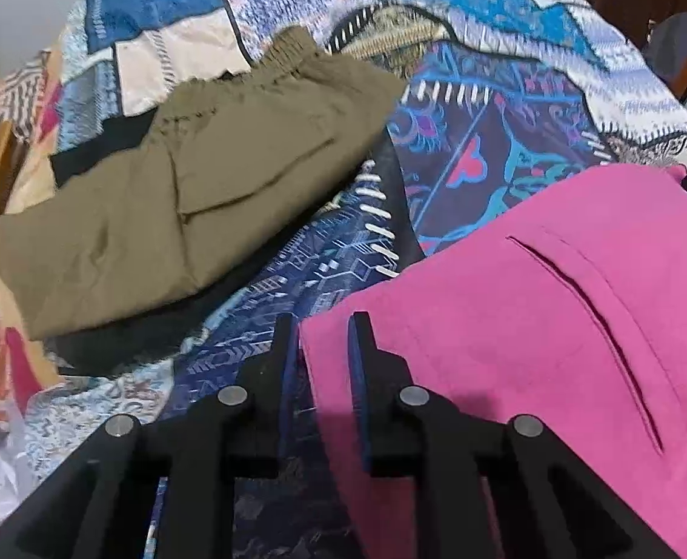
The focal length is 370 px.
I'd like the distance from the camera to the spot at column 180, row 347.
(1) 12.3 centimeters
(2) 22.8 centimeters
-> 2
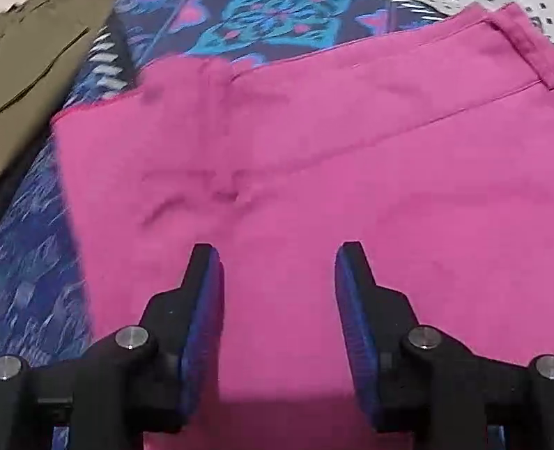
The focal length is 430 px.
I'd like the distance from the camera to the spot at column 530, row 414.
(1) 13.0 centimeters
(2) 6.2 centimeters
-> 2
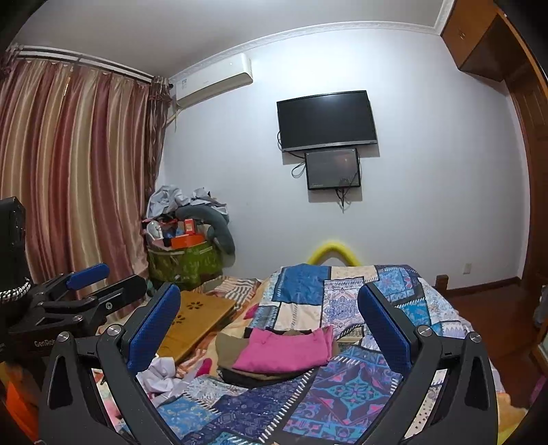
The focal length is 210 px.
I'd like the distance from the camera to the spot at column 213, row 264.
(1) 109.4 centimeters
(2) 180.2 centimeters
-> 2
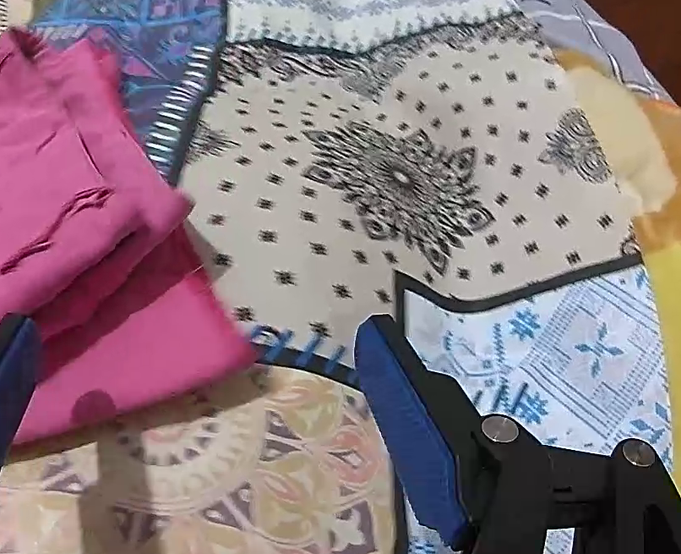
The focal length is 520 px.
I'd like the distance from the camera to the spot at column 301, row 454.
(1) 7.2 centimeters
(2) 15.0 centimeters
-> 2
